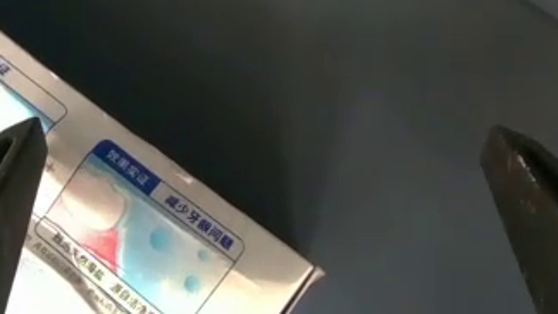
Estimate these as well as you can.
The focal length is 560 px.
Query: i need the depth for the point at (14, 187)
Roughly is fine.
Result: Approx. 0.10 metres
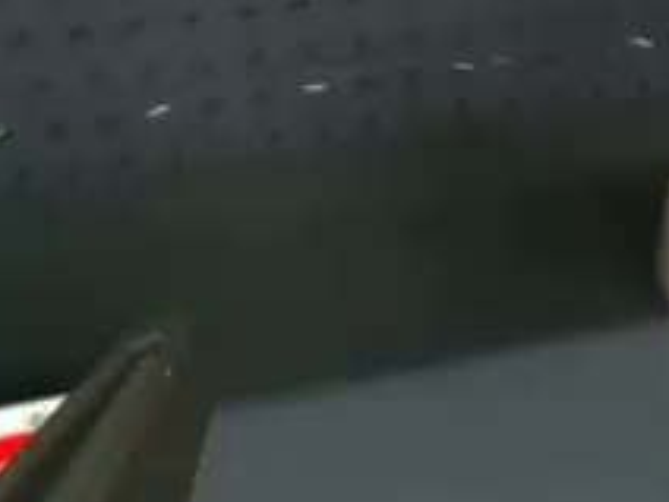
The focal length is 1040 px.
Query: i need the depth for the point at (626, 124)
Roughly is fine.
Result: Approx. 0.54 metres
